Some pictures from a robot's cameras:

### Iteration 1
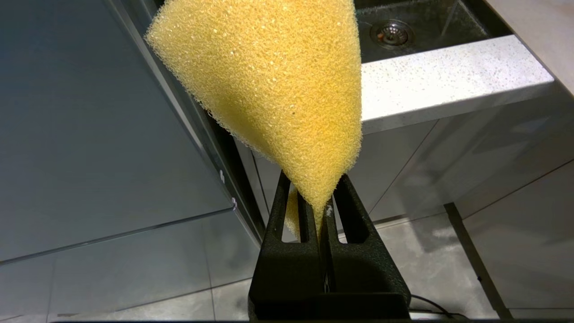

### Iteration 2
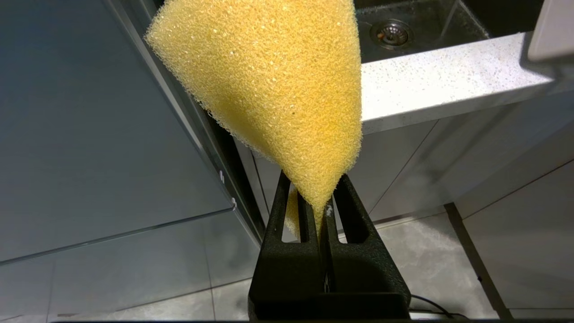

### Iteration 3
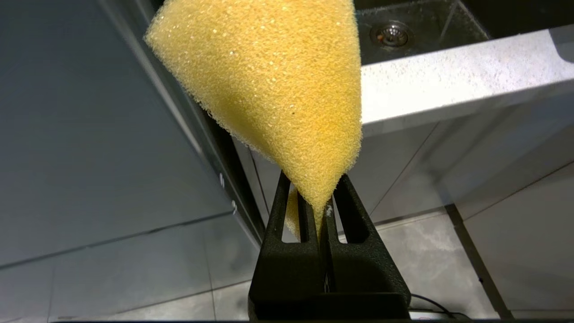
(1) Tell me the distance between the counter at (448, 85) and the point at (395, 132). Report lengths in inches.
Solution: roughly 3.9 inches
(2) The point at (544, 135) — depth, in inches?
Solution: roughly 23.8 inches
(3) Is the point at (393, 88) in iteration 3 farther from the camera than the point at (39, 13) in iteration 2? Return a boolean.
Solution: true
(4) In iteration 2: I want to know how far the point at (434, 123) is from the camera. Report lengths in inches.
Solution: roughly 18.1 inches
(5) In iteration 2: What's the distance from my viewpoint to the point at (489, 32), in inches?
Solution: roughly 28.4 inches
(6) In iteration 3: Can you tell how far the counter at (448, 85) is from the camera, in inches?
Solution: roughly 16.5 inches
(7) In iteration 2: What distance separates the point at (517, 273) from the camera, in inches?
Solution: roughly 33.9 inches
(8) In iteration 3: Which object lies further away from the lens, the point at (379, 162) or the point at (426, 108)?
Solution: the point at (379, 162)
